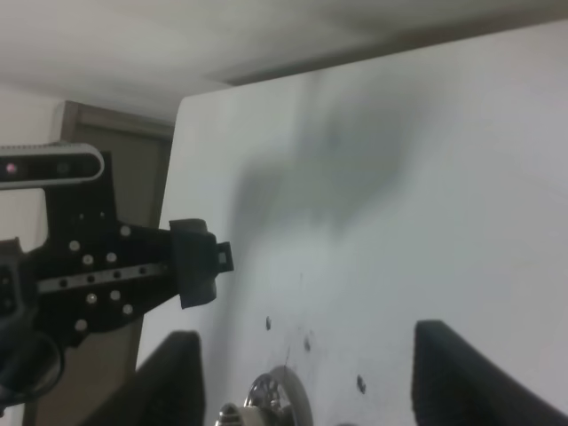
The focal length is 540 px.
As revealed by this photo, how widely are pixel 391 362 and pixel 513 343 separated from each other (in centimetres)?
8.5

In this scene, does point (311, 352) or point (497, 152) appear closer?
point (497, 152)

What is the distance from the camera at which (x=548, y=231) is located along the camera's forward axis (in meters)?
0.24

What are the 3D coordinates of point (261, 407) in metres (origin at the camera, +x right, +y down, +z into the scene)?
(-0.018, 0.141, 0.394)

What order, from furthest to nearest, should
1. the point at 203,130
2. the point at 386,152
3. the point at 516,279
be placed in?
the point at 203,130 → the point at 386,152 → the point at 516,279

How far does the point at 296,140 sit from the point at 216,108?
21.5cm

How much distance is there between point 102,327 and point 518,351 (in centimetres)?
19.2

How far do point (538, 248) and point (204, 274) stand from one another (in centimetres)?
16.3

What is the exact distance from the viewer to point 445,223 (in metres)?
0.29

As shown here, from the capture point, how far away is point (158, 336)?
0.72 meters

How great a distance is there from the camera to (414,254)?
0.31 metres

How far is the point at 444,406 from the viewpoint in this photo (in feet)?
0.36

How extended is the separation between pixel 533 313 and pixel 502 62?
0.12m

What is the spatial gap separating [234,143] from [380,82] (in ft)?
0.80

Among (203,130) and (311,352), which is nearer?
(311,352)

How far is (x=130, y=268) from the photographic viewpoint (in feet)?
0.87

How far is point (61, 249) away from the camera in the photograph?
0.25 m

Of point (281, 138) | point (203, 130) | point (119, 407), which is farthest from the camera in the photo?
point (203, 130)

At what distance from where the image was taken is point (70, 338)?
0.25 metres

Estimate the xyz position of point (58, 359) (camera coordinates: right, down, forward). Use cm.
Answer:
(-10.3, 6.6, 24.7)

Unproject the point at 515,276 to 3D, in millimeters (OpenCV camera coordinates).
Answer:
(105, 29, 249)

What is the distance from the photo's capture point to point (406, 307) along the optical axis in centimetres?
31.0

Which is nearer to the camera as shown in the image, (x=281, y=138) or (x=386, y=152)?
(x=386, y=152)
